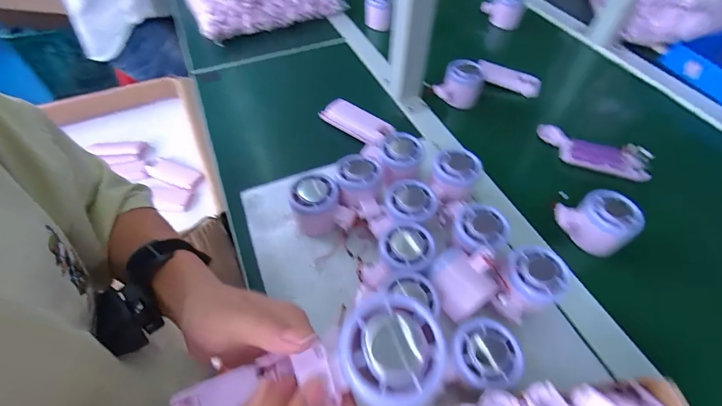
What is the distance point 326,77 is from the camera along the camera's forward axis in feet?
2.641

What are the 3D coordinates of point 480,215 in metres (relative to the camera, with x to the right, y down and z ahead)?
(0.127, 0.013, 0.375)

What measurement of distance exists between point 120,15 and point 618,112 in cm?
123.9

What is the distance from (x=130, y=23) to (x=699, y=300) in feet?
5.136

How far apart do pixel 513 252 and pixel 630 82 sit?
1.844ft

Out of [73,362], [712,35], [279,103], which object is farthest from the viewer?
[279,103]

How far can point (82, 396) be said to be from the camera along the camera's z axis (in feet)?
0.665

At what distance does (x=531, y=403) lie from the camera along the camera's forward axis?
0.826ft

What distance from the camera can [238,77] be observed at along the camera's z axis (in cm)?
95.0

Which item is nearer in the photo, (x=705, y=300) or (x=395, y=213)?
(x=395, y=213)

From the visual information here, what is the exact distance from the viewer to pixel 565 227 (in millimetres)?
422

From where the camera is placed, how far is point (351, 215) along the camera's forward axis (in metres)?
0.398

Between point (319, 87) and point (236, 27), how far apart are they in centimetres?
21.4

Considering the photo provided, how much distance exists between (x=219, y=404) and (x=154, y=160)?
0.569 metres

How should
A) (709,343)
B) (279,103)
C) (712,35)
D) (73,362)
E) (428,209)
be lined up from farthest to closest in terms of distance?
(279,103)
(709,343)
(712,35)
(428,209)
(73,362)

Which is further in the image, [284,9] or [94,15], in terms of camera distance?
[94,15]

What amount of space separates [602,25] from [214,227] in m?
0.819

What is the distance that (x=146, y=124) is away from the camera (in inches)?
31.06

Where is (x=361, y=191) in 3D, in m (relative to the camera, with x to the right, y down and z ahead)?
(0.000, -0.013, 0.397)

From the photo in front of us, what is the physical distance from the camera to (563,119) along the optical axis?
31.51 inches

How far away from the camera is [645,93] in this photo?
66.0 cm

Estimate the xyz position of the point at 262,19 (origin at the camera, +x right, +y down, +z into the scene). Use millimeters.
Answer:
(-200, -371, 716)

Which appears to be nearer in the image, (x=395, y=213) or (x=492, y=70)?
(x=395, y=213)
